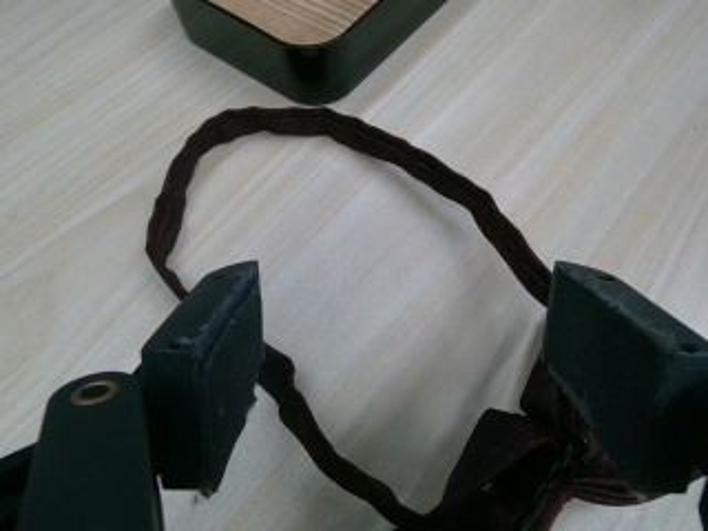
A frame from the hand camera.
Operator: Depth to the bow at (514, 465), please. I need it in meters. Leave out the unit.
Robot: 0.107
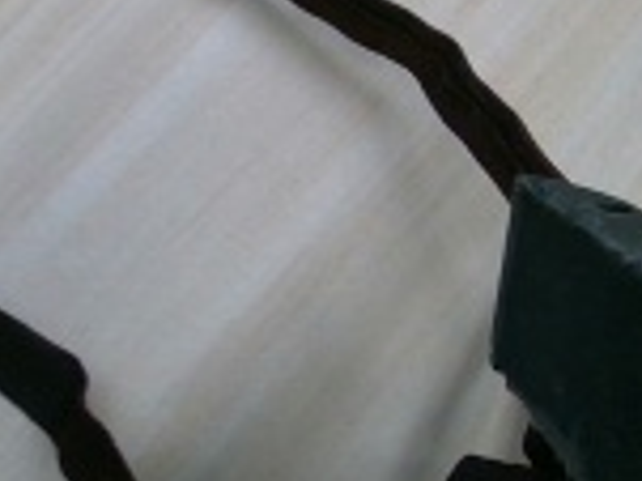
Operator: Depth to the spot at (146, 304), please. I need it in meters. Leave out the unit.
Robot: 0.159
